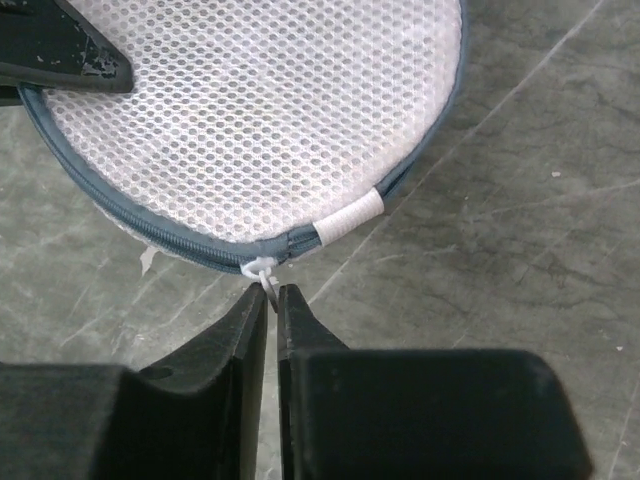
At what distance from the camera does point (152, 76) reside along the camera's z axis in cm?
15.3

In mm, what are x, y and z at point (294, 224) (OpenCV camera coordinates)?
(-8, -5, 139)

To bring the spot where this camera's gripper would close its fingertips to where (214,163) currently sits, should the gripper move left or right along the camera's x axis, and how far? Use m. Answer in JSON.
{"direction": "left", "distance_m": 0.020}

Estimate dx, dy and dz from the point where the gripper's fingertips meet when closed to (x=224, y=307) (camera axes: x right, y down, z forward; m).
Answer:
(-0.045, 0.024, 0.122)

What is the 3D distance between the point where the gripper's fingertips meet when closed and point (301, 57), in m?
0.083

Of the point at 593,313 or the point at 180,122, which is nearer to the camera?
the point at 180,122

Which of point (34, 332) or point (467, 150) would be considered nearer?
point (467, 150)

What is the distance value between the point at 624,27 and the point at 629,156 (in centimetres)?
7.3

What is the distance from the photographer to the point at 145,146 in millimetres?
145

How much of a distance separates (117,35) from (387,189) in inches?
4.49

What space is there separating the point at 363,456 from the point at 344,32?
0.495ft

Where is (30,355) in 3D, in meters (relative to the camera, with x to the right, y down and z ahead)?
(-0.204, 0.082, 0.291)

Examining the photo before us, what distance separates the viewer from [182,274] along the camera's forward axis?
277 mm

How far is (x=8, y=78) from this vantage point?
0.426ft

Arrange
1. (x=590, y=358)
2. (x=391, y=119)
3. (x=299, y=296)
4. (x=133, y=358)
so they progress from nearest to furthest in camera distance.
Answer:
(x=299, y=296), (x=391, y=119), (x=590, y=358), (x=133, y=358)

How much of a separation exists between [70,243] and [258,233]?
0.727ft

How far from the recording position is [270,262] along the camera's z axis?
0.134m

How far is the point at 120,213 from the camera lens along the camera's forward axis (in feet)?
0.455

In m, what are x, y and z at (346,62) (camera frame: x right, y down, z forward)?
(0.009, -0.062, 0.151)

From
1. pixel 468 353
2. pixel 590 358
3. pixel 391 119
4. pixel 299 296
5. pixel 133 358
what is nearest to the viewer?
pixel 468 353

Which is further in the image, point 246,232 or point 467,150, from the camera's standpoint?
point 467,150

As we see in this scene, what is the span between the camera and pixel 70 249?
29.4 cm

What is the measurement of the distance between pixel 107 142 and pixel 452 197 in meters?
0.185

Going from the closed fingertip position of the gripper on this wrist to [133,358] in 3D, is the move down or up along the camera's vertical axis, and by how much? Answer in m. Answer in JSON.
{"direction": "down", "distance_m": 0.060}

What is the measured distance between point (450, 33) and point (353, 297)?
15.3 cm

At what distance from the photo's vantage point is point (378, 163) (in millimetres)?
142

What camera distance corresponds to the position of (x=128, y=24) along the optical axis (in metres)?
0.156
